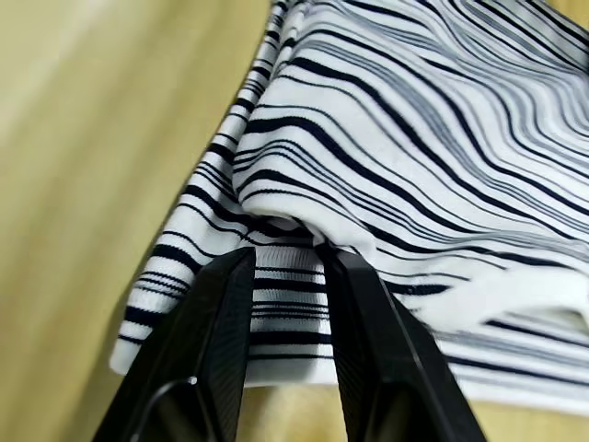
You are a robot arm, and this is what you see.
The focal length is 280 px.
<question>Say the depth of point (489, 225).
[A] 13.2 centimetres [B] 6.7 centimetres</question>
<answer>A</answer>
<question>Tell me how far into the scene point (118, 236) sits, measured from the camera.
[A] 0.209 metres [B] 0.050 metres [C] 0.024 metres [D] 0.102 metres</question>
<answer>D</answer>
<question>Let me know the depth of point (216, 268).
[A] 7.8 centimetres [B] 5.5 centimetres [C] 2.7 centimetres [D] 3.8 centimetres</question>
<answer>A</answer>
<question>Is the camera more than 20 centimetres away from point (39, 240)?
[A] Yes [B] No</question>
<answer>B</answer>
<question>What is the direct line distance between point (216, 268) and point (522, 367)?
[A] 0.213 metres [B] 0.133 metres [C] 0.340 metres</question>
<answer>B</answer>
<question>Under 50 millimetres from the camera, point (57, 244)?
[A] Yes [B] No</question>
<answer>B</answer>
